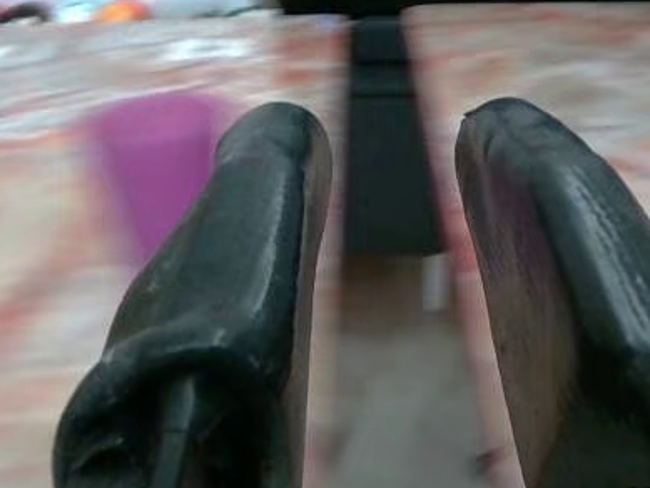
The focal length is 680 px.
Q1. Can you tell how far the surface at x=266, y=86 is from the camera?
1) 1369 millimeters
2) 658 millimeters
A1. 2

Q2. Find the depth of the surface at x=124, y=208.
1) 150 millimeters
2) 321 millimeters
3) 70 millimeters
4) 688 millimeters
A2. 2

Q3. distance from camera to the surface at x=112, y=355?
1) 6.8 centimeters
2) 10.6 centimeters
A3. 1

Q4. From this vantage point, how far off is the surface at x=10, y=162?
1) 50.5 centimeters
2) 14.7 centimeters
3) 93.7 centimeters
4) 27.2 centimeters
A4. 1

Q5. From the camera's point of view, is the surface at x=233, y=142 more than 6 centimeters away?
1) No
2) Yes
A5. 2

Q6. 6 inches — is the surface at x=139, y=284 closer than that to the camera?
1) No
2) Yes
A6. 2

